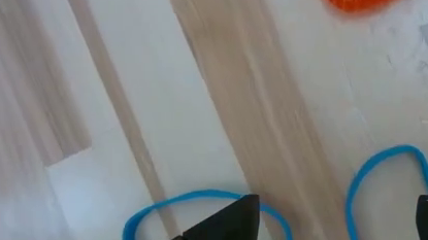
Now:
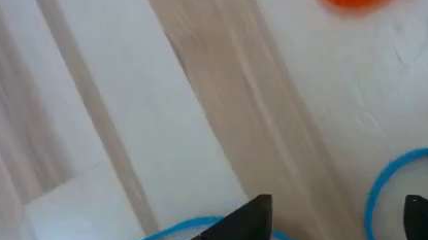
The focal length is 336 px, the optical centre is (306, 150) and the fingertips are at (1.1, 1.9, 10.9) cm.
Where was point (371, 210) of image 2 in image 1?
[353, 195]
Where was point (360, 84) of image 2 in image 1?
[353, 83]
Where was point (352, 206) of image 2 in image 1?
[336, 190]
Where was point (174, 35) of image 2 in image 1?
[187, 23]
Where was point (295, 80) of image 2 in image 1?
[295, 73]
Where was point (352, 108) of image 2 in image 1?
[343, 104]
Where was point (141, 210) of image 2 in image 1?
[149, 177]
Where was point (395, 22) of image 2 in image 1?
[390, 26]
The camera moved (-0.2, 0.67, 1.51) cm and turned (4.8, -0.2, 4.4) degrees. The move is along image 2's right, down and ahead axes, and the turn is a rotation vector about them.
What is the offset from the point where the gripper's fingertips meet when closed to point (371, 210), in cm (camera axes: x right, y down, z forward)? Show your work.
Match in image 1: (353, 195)
Lens distortion: small
Without the rotation = (353, 195) rotated by (-4.8, 0.2, -4.4) degrees = (359, 220)
Shift in x = 359 - 371 = -12 px
Pixels from centre = 359 - 306 = 53 px
Depth = (focal length * move right - pixels from centre * move ahead) / shift = (336 * (-0.2) - 53 * 1.51) / (-12) = (-67.2 - 80.03) / (-12) = -147.23 / (-12) = 12.3 cm
Right of the camera = (x - centre x) * depth / focal length = (371 - 306) * 12.3 / 336 = 2.4 cm
Down from the camera = (y - centre y) * depth / focal length = (210 - 150) * 12.3 / 336 = 2.2 cm
Offset = (right, down, depth) - fingertips = (2.4, 2.2, 12.3) - (1.1, 1.9, 10.9) = (1.3, 0.3, 1.4) cm
Between the fingers? maybe
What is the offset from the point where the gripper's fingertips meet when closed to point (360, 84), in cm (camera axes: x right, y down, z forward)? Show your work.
Match in image 1: (353, 83)
Lens distortion: small
Without the rotation = (353, 83) rotated by (-4.8, 0.2, -4.4) degrees = (349, 108)
Shift in y = 108 - 84 = 24 px
Pixels from centre = 108 - 150 = -42 px
Depth = (focal length * move down - pixels from centre * move ahead) / shift = (336 * 0.67 - (-42) * 1.51) / 24 = (225.12 - (-63.42)) / 24 = 288.54 / 24 = 12.0 cm
Right of the camera = (x - centre x) * depth / focal length = (360 - 306) * 12.0 / 336 = 1.9 cm
Down from the camera = (y - centre y) * depth / focal length = (84 - 150) * 12.0 / 336 = -2.4 cm
Offset = (right, down, depth) - fingertips = (1.9, -2.4, 12.0) - (1.1, 1.9, 10.9) = (0.8, -4.3, 1.1) cm
Between the fingers? no
